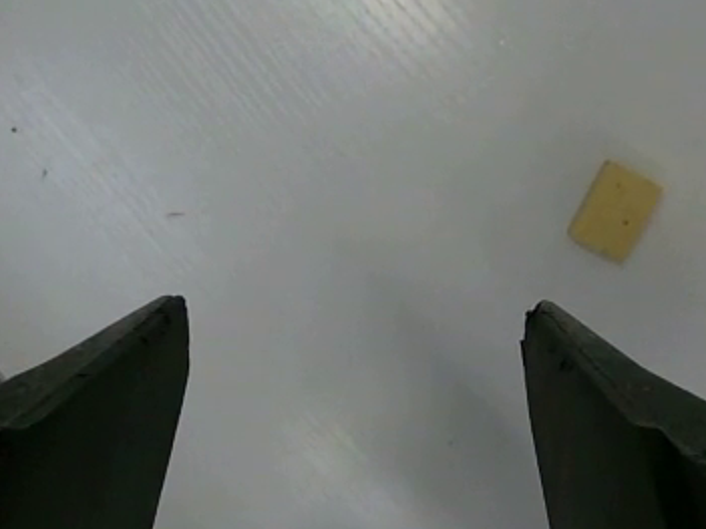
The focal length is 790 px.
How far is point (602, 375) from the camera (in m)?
0.104
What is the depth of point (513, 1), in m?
0.295
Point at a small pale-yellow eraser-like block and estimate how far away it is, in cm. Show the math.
Location: (618, 206)
Edge pixels: (595, 250), (635, 171)
Apparent size = √((635 − 595)² + (250 − 171)²) = 89 px
Physical size ≈ 3.2 cm
Distance = focal length × physical size ÷ apparent size = 790 × 3.2 ÷ 89 = 28.4 cm
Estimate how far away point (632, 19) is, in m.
0.291
